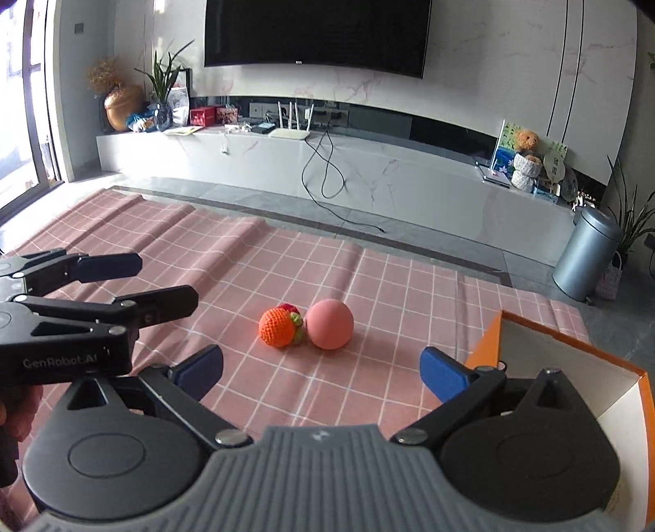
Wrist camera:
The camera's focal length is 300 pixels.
Q1. Is the low white marble bench at pixel (369, 172) more distant from the camera than 200 centimeters?
A1. no

Q2. Give the depth of point (127, 129) relative to the camera.
A2. 171.7 centimeters

Q3. Point (438, 152) and the box at pixel (545, 340): which of them is farther from the lens?
A3. point (438, 152)

